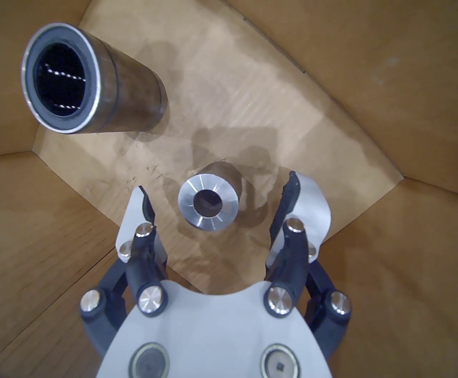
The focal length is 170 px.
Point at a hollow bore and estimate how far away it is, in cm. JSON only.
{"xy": [92, 89], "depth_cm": 7.3}
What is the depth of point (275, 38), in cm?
10.8
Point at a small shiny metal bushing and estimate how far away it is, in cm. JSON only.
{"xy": [207, 207], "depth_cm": 10.8}
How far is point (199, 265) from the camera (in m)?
0.179
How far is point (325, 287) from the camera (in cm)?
7.5
